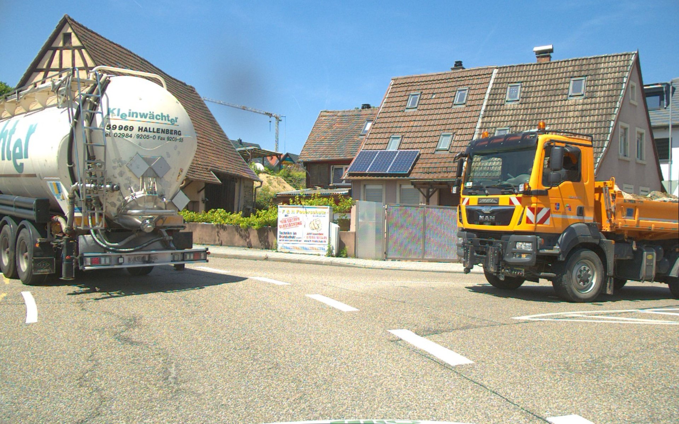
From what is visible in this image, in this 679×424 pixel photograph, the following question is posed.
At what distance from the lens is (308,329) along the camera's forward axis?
7.04 meters

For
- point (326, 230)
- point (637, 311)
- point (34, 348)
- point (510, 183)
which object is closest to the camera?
point (34, 348)

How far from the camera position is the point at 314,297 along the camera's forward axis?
9.57 m

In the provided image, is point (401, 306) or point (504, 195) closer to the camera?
point (401, 306)

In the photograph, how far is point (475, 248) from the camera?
11.3m

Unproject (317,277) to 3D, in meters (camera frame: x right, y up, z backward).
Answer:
(-0.62, -1.49, -12.95)

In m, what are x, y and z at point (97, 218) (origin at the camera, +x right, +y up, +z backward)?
(-4.20, -0.16, -9.69)

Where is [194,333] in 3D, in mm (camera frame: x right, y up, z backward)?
(-1824, -1444, -6917)

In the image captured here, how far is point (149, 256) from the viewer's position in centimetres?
962

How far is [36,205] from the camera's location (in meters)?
10.4

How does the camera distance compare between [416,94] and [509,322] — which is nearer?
[509,322]

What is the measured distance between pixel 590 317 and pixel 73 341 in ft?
23.3

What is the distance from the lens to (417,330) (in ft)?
23.0

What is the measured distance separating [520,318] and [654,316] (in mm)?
2494

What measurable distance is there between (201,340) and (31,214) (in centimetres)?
576

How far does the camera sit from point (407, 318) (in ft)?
25.8

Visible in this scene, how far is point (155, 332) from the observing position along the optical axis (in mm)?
7070

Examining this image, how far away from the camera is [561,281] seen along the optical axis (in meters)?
10.4

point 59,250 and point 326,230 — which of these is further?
point 326,230

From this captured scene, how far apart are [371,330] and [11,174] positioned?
346 inches

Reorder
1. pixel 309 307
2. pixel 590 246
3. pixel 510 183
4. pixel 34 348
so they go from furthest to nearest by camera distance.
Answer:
1. pixel 590 246
2. pixel 510 183
3. pixel 309 307
4. pixel 34 348

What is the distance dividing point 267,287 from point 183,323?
313cm

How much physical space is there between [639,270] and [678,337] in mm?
4462
